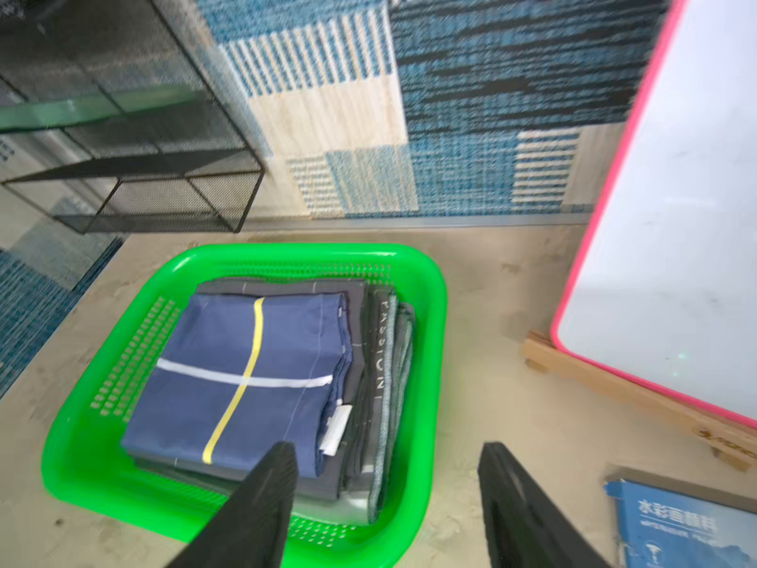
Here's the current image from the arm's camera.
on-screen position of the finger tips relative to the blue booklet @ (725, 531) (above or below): Above.
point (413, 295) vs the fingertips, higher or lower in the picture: Higher.
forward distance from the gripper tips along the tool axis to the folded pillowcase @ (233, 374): 19.4 centimetres.
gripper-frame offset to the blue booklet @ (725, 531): 24.6 centimetres to the right, then 16.9 centimetres down, then 7.2 centimetres forward.
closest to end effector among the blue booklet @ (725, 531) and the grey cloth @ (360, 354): The grey cloth.
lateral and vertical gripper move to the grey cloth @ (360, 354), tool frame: 2.9 centimetres to the left, then 11.4 centimetres down.
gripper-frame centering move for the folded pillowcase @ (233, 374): 16.3 centimetres to the left, then 14.2 centimetres down.
